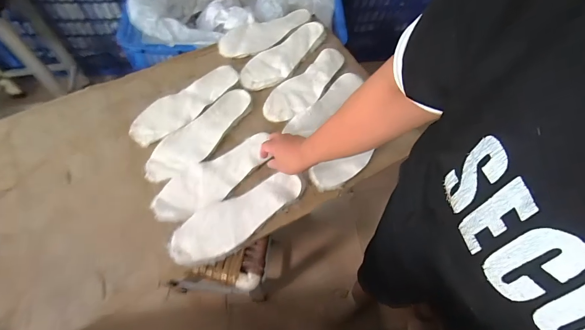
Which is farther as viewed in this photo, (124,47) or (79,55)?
(79,55)

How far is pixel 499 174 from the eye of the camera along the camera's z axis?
0.22 meters

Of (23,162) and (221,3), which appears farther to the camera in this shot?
(221,3)

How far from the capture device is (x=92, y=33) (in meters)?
1.27

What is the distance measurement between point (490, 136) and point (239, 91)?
592 mm

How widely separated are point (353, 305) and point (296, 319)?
20.6 cm

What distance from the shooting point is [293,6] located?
0.93 metres

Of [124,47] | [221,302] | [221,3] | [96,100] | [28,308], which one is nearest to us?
[28,308]

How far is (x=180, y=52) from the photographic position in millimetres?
837

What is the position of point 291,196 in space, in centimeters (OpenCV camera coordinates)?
(-0.3, 6.2, 64.1)

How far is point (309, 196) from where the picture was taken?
2.140 feet

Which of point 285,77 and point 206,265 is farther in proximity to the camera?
point 285,77

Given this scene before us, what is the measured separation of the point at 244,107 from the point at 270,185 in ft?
0.64

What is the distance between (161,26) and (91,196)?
0.47 metres

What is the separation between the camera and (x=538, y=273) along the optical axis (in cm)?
20.7

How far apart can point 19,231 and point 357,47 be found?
4.616ft

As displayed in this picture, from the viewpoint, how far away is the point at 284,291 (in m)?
1.17

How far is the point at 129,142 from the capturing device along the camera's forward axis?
0.68 m

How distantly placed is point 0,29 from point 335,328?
55.07 inches

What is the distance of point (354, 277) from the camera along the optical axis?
1.21m

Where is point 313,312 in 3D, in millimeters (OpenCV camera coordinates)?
(73, 514, 1150)

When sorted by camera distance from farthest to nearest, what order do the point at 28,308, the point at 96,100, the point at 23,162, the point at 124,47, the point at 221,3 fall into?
the point at 221,3, the point at 124,47, the point at 96,100, the point at 23,162, the point at 28,308

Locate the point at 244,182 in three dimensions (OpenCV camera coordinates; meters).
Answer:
(-0.094, 0.034, 0.647)
